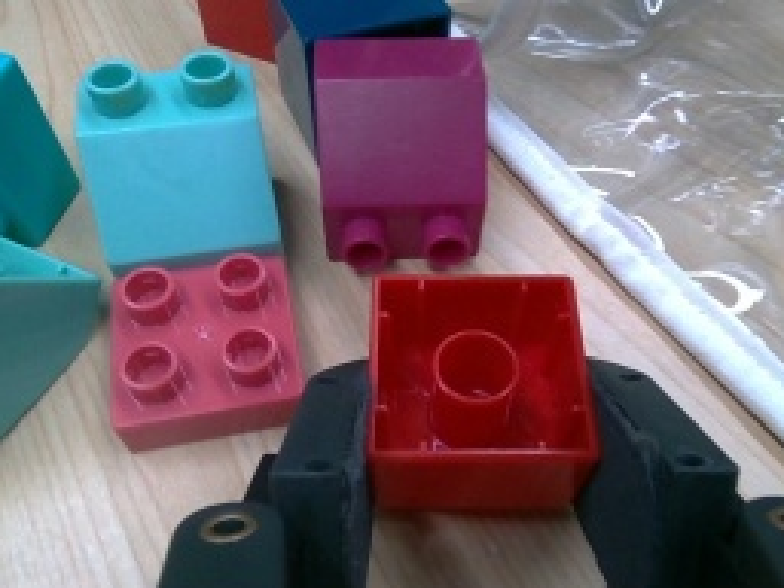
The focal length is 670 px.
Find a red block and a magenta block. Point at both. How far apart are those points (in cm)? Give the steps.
Red block: pixel (480, 421), depth: about 8.7 cm
Magenta block: pixel (401, 83), depth: about 11.9 cm
Difference in the image plane: about 5.9 cm
Depth difference = 11.9 - 8.7 = 3.2 cm
Straight-line distance = sqrt(difference in the image plane^2 + depth difference^2) = sqrt(5.9^2 + 3.2^2) = 6.7 cm
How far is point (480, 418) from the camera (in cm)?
8.6
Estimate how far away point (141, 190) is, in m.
0.118
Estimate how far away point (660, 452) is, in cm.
6.9
